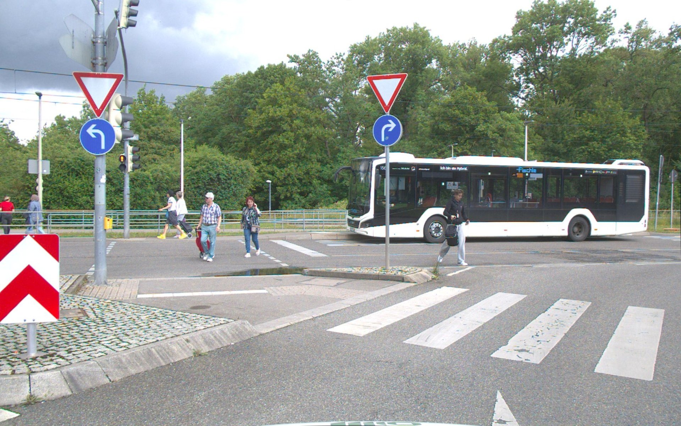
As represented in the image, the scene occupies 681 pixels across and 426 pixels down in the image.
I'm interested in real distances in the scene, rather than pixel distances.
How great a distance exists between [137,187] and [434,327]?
33.5 meters

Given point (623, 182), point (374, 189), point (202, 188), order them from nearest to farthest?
1. point (374, 189)
2. point (623, 182)
3. point (202, 188)

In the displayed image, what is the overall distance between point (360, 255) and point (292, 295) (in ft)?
22.2

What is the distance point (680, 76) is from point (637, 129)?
16083 mm

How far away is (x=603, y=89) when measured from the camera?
74.9 meters

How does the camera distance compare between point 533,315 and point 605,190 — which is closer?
point 533,315

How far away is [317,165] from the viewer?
207ft

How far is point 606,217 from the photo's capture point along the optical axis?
22309 millimetres

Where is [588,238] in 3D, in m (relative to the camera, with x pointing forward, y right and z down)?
(23.30, 9.85, 1.12)

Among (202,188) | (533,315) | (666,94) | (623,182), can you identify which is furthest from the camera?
(666,94)

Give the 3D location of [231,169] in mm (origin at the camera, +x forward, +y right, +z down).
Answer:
(42194, -8436, -2775)

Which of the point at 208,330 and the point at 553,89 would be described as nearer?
the point at 208,330

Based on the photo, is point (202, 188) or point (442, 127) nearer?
point (202, 188)

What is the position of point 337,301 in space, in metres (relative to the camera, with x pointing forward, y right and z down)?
(8.67, -0.13, 1.33)

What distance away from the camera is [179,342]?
18.7 ft

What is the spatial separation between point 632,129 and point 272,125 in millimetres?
36322

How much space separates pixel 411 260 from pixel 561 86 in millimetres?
72015

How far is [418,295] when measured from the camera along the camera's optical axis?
923cm

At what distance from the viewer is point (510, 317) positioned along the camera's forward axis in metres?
7.72

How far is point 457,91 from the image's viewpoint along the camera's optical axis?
4912 cm

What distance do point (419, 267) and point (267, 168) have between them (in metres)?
51.5

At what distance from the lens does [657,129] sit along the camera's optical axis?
213 feet

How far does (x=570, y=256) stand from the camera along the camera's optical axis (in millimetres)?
15887
